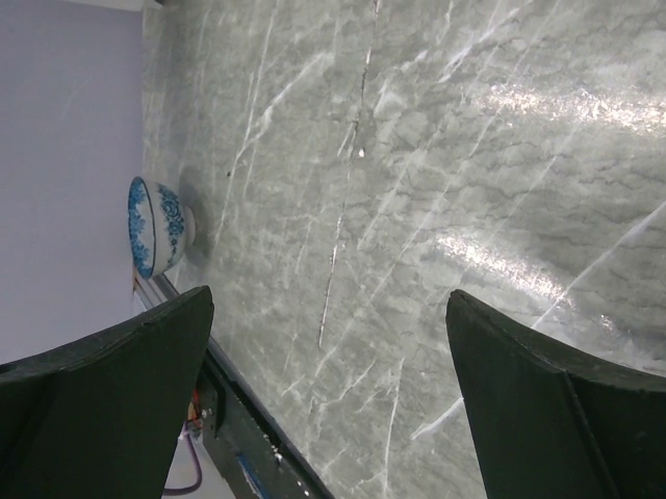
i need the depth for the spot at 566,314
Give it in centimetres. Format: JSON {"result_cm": 16.7}
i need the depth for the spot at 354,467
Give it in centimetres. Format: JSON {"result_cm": 28.8}
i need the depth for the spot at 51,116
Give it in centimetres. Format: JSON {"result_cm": 58.5}
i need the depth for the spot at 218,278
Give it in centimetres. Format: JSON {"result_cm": 45.0}
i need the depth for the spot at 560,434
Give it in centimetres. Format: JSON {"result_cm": 7.1}
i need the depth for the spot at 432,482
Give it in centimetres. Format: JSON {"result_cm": 23.3}
